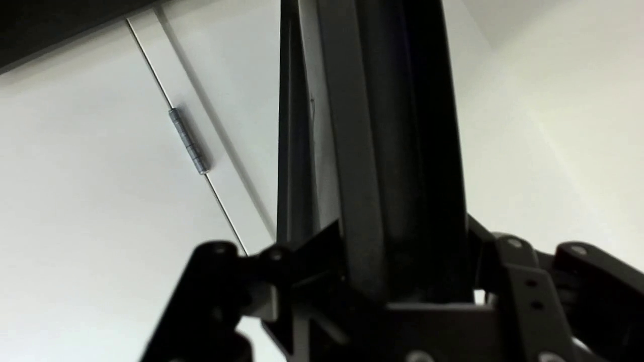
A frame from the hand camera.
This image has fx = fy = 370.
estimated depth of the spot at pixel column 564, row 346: 7.2 centimeters
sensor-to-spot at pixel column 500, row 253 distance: 12.4 centimeters
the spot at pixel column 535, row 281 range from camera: 9.7 centimeters
